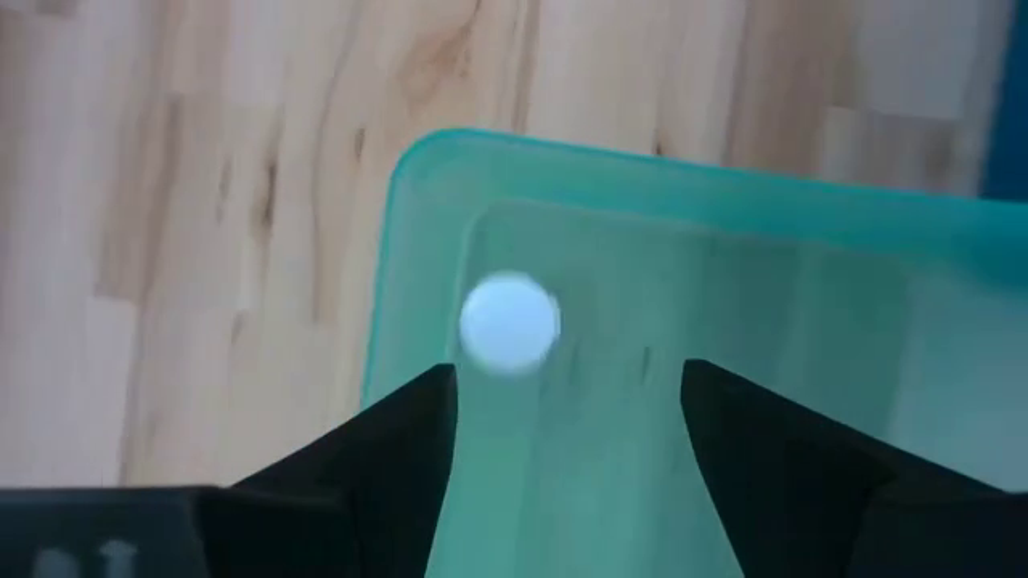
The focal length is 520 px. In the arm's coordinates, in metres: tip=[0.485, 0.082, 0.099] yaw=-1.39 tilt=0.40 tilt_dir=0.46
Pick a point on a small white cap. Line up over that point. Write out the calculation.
Small white cap: at (508, 312)
Where the gripper would land: (573, 351)
Gap right in the image ≈ -0.017 m
Gap up in the image ≈ 0.015 m
Image right, in the arm's axes = (cos(yaw), sin(yaw)) = (cos(-1.39), sin(-1.39)) = (0.180, -0.984)
Image up, in the arm's axes = (-sin(yaw), cos(yaw)) = (0.984, 0.180)
Move = gap right * image right + gap up * image up = -0.017 * (0.180, -0.984) + 0.015 * (0.984, 0.180) = (0.012, 0.019) m
New position = tip + move = (0.485, 0.082) + (0.012, 0.019) = (0.497, 0.101) m
Distance to move = sqrt(0.012^2 + 0.019^2) = 0.022 m
Lined up to begin with (within 0.02 m)? 0.022 >= 0.02, so no
